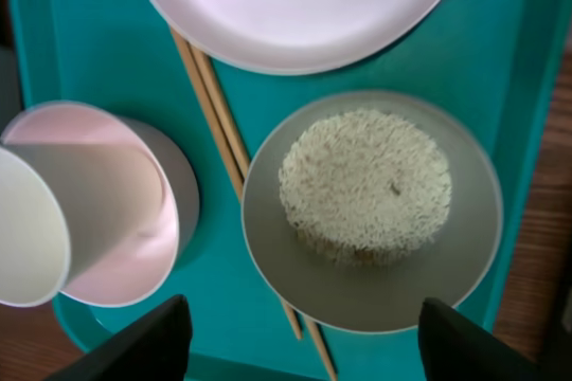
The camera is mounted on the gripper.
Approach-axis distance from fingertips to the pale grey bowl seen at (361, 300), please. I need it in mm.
80mm.
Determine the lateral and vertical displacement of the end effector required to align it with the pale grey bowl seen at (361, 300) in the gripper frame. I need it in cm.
Right 3.3cm; down 6.8cm.
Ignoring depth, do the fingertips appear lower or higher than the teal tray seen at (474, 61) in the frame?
Lower.
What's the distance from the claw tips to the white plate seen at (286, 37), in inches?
5.9in.
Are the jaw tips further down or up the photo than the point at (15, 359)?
Up.
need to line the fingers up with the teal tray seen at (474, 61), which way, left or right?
Right.
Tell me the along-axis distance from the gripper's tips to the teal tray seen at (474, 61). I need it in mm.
119mm.
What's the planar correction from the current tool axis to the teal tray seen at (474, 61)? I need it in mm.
Right 89mm; up 58mm.
